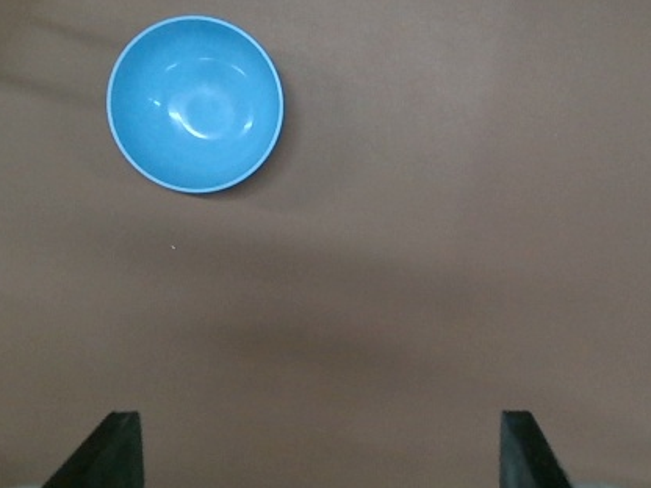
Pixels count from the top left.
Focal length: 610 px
Still short of the smooth blue bowl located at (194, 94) after the jaws advance 24 centimeters straight ahead? True or false? -> true
To point the jaws dead-on at the smooth blue bowl, how much should they move horizontally and vertically in the end effector's frame? -> 12.7 centimeters left, 11.5 centimeters up
